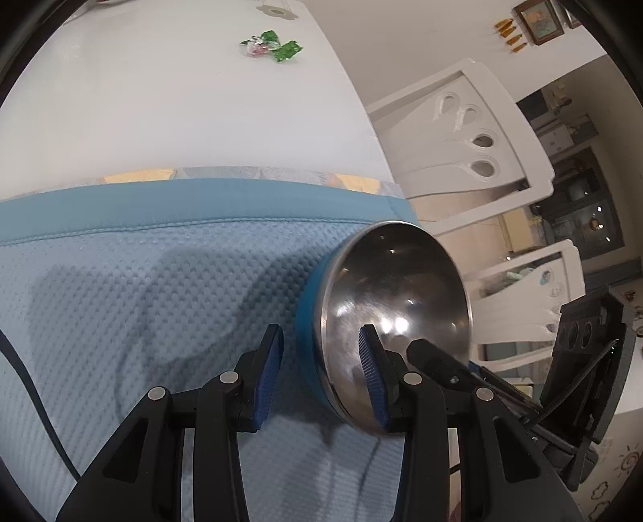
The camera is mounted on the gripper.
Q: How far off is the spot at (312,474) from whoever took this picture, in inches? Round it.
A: Roughly 5 inches from the viewpoint.
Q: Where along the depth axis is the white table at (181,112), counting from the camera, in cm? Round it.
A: It's 16 centimetres away.
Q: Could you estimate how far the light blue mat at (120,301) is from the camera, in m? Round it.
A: The camera is 0.11 metres from the light blue mat at (120,301).
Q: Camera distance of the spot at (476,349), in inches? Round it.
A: It's about 65 inches away.
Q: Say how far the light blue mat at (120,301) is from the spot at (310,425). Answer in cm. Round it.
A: approx 14 centimetres
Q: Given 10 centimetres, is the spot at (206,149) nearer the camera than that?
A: Nope.
